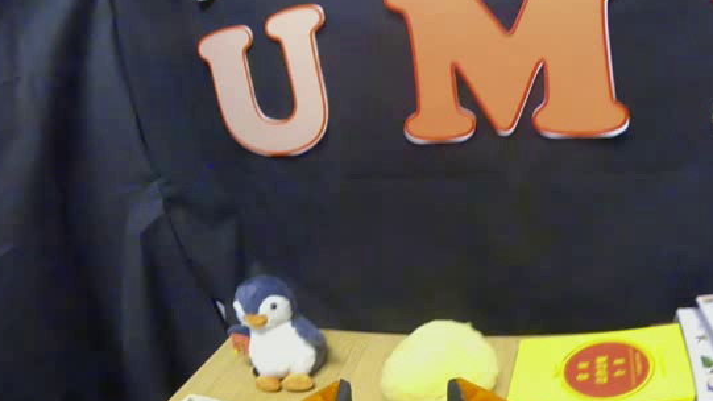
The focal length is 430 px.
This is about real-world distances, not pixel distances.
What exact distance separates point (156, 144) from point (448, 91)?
74.2 centimetres

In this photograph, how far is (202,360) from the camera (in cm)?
105.7

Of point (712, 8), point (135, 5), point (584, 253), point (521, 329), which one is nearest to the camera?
point (712, 8)

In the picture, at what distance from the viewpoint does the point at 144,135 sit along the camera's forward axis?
101.6cm

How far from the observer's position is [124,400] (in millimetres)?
908

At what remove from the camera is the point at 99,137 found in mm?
923

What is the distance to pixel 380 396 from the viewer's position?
2.000 feet

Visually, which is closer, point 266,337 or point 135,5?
point 266,337

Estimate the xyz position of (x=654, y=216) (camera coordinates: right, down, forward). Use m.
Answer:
(0.465, 0.027, 0.563)

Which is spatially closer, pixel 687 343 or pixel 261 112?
pixel 687 343

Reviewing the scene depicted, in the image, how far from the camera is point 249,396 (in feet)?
2.174

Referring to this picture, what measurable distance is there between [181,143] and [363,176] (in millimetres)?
485

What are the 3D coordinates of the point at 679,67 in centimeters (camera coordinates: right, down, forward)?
(46.1, -22.7, 47.0)

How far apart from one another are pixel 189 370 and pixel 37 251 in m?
0.547

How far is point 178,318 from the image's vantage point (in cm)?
102.7

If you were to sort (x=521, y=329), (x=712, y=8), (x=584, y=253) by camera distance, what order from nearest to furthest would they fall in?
(x=712, y=8) < (x=584, y=253) < (x=521, y=329)

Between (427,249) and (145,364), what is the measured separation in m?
0.791

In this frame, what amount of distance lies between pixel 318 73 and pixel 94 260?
73.5cm

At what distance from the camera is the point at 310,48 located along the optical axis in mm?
730

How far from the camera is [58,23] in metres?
0.814

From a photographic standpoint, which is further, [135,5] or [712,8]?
[135,5]

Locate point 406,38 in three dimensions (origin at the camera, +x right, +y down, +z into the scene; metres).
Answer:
(0.076, -0.297, 0.645)

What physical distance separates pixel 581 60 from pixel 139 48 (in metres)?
0.999
